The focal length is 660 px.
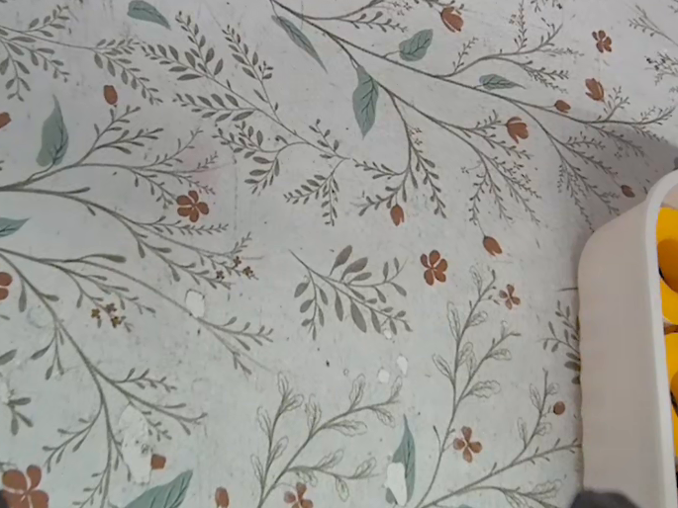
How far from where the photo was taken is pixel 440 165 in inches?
14.12

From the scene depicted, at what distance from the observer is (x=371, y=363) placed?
1.042 ft

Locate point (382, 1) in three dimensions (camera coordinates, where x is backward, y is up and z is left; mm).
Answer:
(-371, 138, -24)

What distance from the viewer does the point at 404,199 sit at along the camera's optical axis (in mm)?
345

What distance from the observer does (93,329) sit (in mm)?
276

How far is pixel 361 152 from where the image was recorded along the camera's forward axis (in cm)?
34.2

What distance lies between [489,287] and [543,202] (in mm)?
64

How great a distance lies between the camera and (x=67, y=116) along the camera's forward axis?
291 mm

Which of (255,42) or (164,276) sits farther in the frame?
(255,42)

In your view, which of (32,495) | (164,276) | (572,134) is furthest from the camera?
(572,134)

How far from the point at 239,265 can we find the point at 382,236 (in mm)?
75

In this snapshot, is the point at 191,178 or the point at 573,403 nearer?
the point at 191,178

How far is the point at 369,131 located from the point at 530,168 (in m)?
0.10

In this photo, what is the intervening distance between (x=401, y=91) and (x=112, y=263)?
6.90 inches

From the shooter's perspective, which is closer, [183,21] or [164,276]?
[164,276]

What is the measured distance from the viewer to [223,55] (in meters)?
0.33

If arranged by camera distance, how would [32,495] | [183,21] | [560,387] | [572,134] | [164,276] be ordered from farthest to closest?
[572,134], [560,387], [183,21], [164,276], [32,495]

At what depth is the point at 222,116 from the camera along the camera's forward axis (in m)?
0.32

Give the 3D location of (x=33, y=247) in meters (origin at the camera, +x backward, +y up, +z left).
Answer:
(-0.274, 0.004, 0.128)

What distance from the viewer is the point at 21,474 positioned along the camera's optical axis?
0.26 m

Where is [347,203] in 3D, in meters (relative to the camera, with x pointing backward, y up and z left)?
(-0.332, 0.026, -0.003)

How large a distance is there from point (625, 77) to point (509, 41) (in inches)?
3.43

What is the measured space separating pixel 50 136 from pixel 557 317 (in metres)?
0.27
